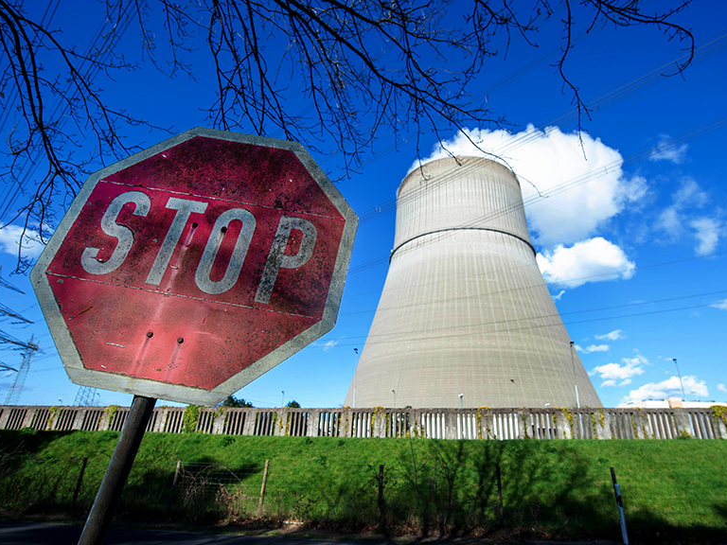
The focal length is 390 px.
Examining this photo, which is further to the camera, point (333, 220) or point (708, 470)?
point (708, 470)

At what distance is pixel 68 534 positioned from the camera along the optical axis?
4.93m

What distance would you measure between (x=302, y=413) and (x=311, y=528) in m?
5.15

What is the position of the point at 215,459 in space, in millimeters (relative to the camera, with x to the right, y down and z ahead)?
(-3497, 4415, 9170)

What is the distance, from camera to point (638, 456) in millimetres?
7367

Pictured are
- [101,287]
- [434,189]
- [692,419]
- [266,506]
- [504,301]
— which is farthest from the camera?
[434,189]

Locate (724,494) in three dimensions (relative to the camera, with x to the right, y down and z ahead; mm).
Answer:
(5420, 3331, 5917)

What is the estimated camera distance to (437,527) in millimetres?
5337

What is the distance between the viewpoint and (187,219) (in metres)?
1.03

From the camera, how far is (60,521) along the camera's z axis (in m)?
5.88

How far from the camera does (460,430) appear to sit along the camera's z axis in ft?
31.1

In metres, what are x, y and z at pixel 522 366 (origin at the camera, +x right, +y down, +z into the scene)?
(5.23, 3.10, 12.91)

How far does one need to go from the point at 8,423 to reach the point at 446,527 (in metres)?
15.7

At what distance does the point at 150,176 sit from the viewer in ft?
3.60

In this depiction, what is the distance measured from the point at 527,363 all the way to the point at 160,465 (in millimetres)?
10969

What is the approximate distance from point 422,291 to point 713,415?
334 inches

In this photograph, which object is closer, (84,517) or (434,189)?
(84,517)

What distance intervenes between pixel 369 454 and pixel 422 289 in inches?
293

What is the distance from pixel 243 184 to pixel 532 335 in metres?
14.2

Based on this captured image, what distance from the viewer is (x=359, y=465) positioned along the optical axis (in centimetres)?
782

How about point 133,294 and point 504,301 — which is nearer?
point 133,294

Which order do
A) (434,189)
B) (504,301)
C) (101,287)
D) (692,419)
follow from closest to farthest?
(101,287), (692,419), (504,301), (434,189)

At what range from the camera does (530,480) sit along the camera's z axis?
21.9 ft
